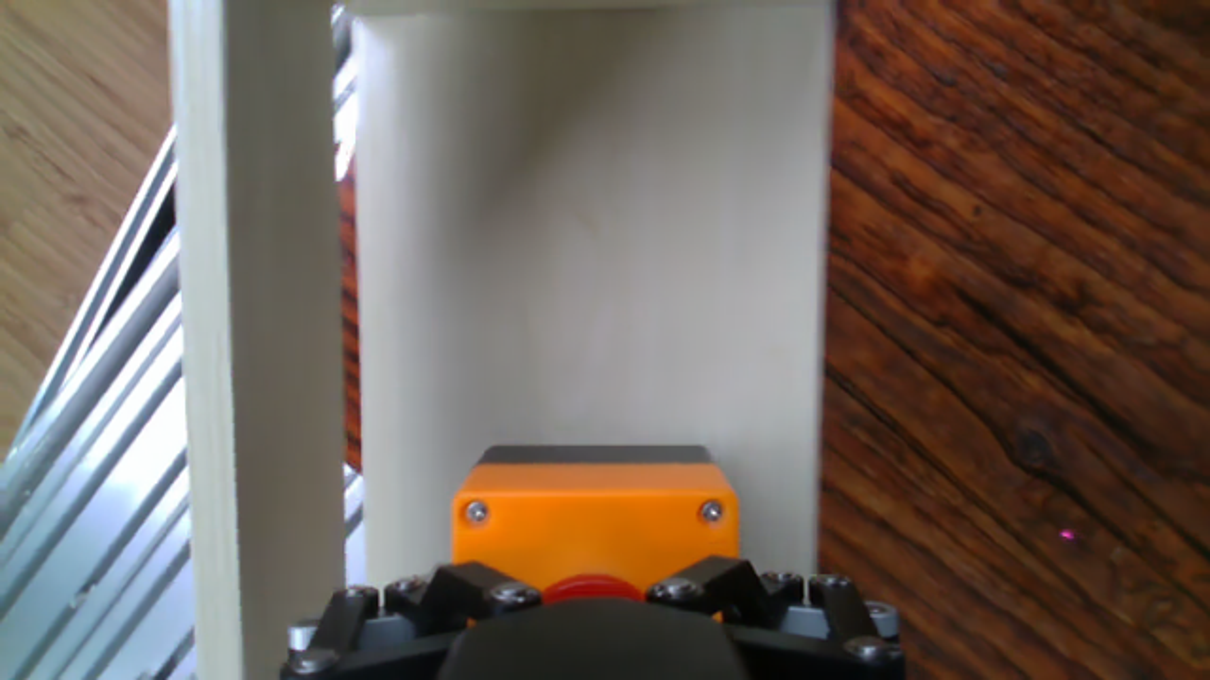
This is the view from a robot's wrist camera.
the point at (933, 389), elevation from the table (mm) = 0
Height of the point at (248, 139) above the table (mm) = 351
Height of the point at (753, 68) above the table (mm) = 256
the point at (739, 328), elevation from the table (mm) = 255
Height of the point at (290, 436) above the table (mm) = 330
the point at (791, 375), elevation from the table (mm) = 255
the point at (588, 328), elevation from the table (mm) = 254
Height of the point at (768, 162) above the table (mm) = 256
